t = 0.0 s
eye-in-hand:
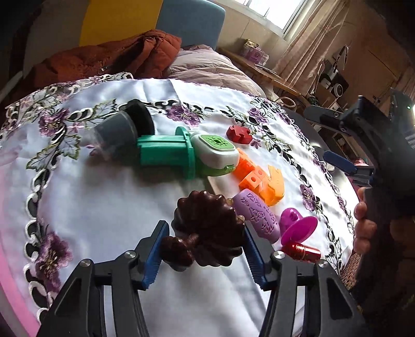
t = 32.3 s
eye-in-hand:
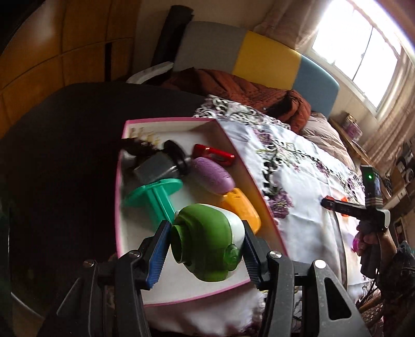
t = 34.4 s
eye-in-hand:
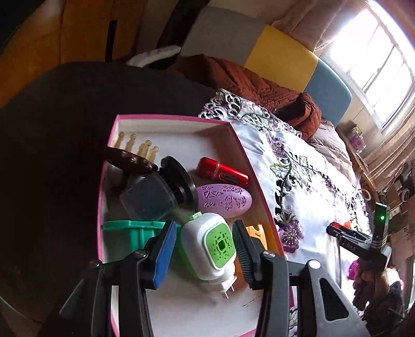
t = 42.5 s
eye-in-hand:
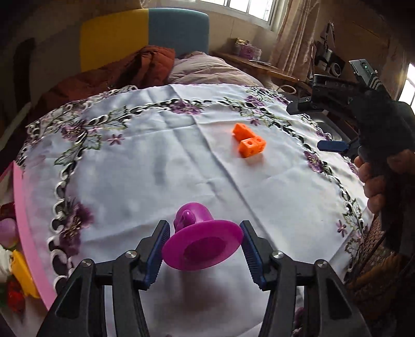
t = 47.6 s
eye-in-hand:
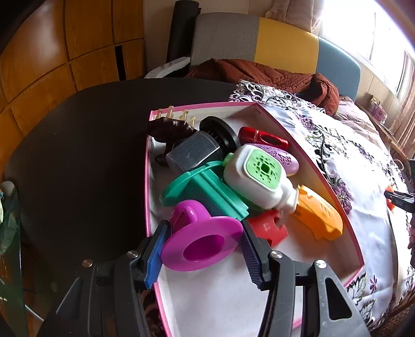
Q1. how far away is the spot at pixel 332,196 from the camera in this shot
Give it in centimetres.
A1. 13.3

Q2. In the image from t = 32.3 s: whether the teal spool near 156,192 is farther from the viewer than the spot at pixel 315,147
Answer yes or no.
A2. no

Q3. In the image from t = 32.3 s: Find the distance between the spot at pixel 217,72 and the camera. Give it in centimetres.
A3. 69.7

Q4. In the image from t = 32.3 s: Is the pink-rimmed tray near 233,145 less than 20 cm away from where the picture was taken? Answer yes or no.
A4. no

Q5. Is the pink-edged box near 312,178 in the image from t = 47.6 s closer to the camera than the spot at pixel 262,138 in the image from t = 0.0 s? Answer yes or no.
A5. yes

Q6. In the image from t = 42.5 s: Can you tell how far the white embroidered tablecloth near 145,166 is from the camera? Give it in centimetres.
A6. 18.8

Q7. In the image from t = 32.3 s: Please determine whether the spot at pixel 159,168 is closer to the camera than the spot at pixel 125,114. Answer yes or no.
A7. yes

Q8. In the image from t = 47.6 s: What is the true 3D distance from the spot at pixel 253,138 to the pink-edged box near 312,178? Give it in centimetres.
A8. 9.1

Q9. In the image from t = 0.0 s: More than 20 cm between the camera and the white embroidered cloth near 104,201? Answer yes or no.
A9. no

